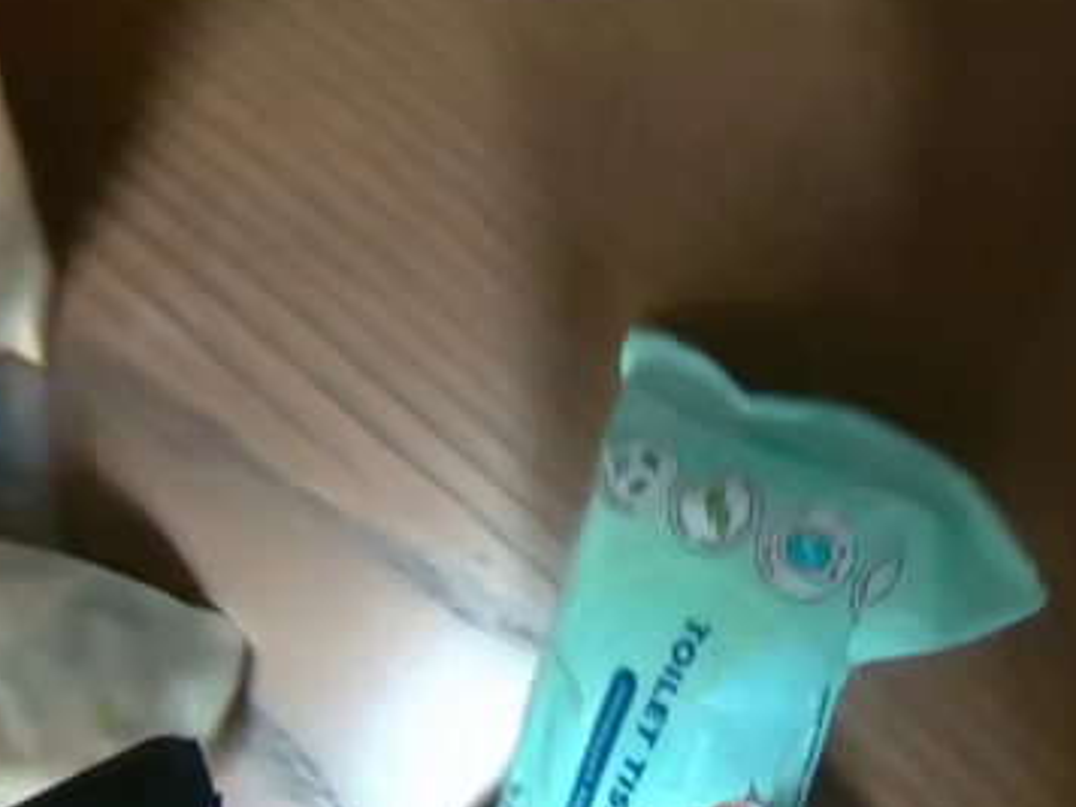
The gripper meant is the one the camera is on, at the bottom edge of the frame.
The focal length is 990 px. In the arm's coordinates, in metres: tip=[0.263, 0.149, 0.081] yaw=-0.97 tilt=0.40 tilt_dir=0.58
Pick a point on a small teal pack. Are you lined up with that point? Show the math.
Small teal pack: pixel (802, 554)
Going straight down, the gripper lands at: (672, 669)
Gap right in the image: about 0.019 m
Gap up in the image: about 0.016 m
Image right, in the arm's axes = (cos(yaw), sin(yaw)) = (cos(-0.97), sin(-0.97)) = (0.565, -0.825)
Image up, in the arm's axes = (-sin(yaw), cos(yaw)) = (0.825, 0.565)
Move = gap right * image right + gap up * image up = 0.019 * (0.565, -0.825) + 0.016 * (0.825, 0.565) = (0.024, -0.007) m
Goal = tip + move = (0.263, 0.149) + (0.024, -0.007) = (0.287, 0.142) m
Length of the move = sqrt(0.024^2 + (-0.007)^2) = 0.025 m
Lined up (within 0.02 m)? 0.025 >= 0.02, so no
